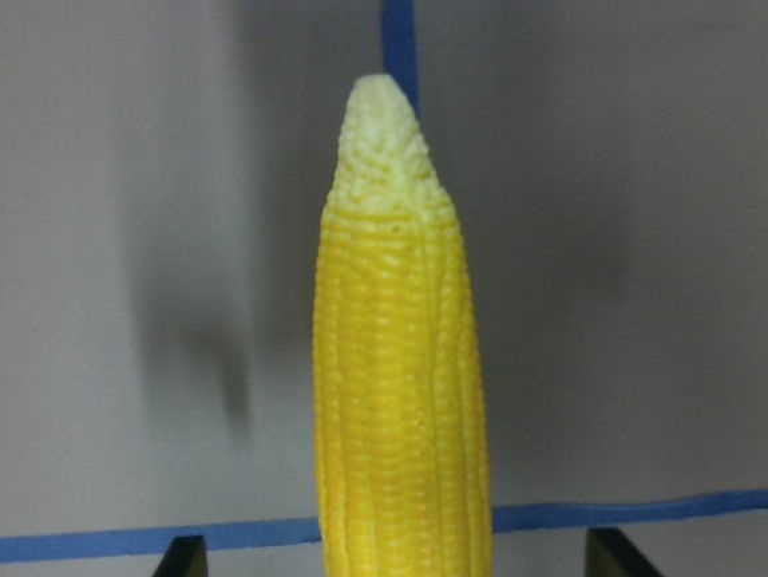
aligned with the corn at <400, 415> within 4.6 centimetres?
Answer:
yes
